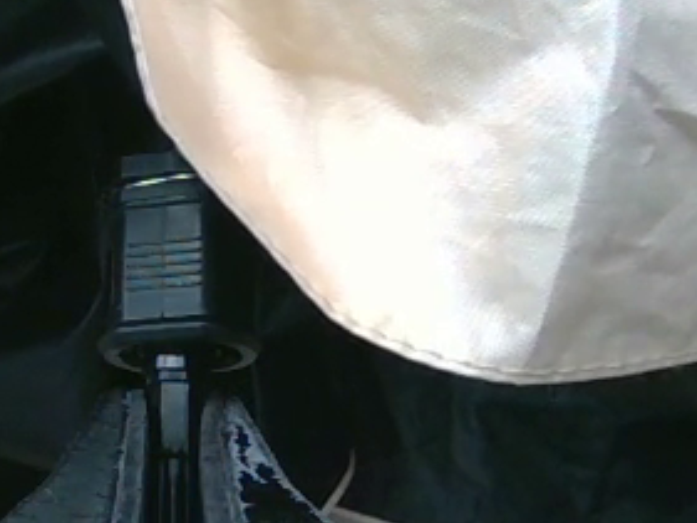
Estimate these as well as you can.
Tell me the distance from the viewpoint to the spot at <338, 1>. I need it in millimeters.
126 mm
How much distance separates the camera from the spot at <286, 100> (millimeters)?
129 mm
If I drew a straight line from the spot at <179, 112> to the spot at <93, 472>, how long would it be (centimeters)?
4.1 cm
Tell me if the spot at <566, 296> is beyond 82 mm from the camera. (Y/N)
Y
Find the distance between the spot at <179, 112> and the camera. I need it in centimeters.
12.0 cm
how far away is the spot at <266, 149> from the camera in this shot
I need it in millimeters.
128 mm
